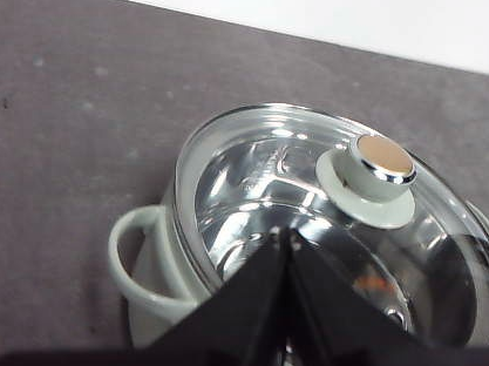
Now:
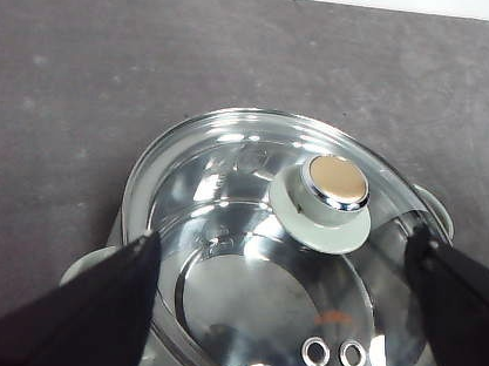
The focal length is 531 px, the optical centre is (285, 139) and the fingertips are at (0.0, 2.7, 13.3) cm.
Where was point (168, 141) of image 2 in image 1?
[220, 123]
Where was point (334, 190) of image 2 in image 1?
[381, 164]
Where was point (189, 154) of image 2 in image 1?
[239, 141]
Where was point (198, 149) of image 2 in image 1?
[248, 138]
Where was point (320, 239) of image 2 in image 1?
[366, 212]
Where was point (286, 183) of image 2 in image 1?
[333, 161]
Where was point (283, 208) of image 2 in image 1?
[329, 182]
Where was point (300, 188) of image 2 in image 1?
[348, 160]
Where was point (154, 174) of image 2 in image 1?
[206, 153]
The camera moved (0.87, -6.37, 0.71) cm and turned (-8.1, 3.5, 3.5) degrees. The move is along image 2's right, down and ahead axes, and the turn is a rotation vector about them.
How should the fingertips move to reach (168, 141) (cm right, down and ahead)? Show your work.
Match in image 1: (220, 123)
Lens distortion: small
Corrected for the turn = (220, 123) rotated by (8.1, -3.5, -3.5) degrees = (182, 52)
Shift in y = 52 - 141 = -89 px
Pixels from centre = 52 - 139 = -87 px
Depth = (focal length · move down - pixels from centre · move ahead) / shift = (531 · (-6.37) - (-87) · 0.71) / (-89) = (-3382.47 - (-61.77)) / (-89) = -3320.7 / (-89) = 37.3 cm
Right of the camera = (x - centre x) · depth / focal length = (168 - 285) · 37.3 / 531 = -8.2 cm
Down from the camera = (y - centre y) · depth / focal length = (141 - 139) · 37.3 / 531 = 0.1 cm
From the fingertips = (right, down, depth) - fingertips = (-8.2, 0.1, 37.3) - (0.0, 2.7, 13.3) = (-8.2, -2.6, 24.0) cm
Would the fingertips close on that exact spot? no
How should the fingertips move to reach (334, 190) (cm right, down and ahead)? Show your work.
Match in image 1: (381, 164)
Lens distortion: small
Corrected for the turn = (381, 164) rotated by (8.1, -3.5, -3.5) degrees = (347, 84)
Shift in y = 84 - 190 = -106 px
Pixels from centre = 84 - 139 = -55 px
Depth = (focal length · move down - pixels from centre · move ahead) / shift = (531 · (-6.37) - (-55) · 0.71) / (-106) = (-3382.47 - (-39.05)) / (-106) = -3343.42 / (-106) = 31.5 cm
Right of the camera = (x - centre x) · depth / focal length = (334 - 285) · 31.5 / 531 = 2.9 cm
Down from the camera = (y - centre y) · depth / focal length = (190 - 139) · 31.5 / 531 = 3.0 cm
From the fingertips = (right, down, depth) - fingertips = (2.9, 3.0, 31.5) - (0.0, 2.7, 13.3) = (2.9, 0.3, 18.2) cm
Would the fingertips close on that exact spot? no
